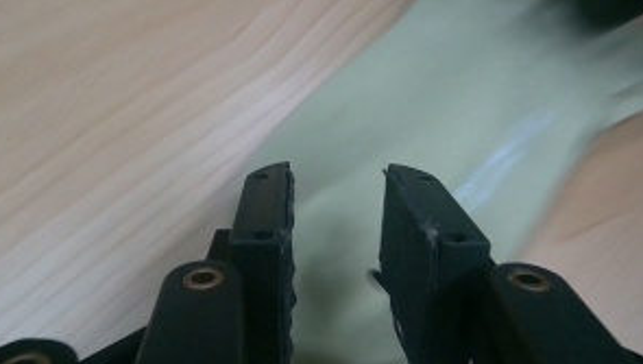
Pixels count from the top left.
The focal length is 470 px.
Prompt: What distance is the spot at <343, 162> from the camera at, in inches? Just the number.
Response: 6.0

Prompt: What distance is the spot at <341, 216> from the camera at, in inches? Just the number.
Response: 5.3

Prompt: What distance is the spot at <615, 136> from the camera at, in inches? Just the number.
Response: 7.0

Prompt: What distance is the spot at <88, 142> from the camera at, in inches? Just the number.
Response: 5.6

